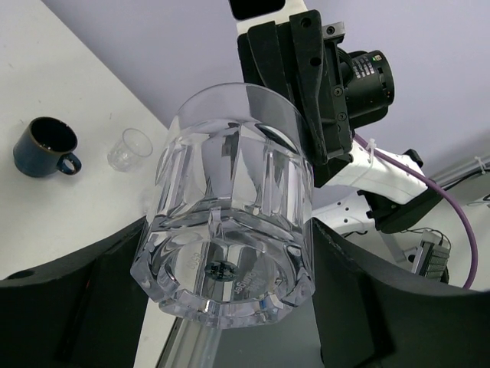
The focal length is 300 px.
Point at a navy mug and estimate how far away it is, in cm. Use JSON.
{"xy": [43, 149], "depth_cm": 40.1}
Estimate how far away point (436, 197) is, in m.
0.44
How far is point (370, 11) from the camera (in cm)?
59.9
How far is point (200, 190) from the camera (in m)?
0.10
